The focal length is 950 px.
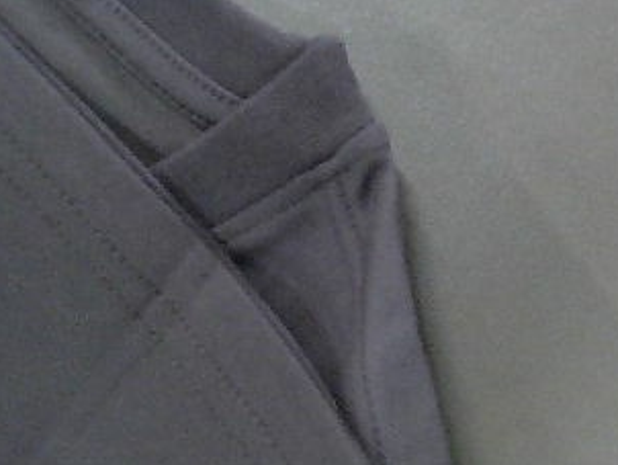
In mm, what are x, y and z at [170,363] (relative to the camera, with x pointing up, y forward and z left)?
(-27, 197, 29)

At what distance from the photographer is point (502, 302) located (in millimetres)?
191

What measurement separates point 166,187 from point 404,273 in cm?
5.2

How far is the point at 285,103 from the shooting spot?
19.3cm

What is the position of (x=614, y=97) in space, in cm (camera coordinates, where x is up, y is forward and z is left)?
(2.7, 19.0, -6.1)

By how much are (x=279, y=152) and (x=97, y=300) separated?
1.98 inches

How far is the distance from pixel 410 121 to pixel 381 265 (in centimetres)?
3.0

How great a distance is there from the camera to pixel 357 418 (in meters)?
0.188

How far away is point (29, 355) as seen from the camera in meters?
0.206

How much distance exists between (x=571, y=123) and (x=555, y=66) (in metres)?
0.012

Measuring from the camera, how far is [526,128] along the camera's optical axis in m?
0.192

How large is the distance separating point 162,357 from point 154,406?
11mm

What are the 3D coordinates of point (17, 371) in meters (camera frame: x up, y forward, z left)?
(-0.031, 0.207, 0.064)

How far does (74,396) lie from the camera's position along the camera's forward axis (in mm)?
203

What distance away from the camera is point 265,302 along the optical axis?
7.65 inches

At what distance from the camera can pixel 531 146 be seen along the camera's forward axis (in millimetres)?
191

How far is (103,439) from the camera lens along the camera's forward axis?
0.201m
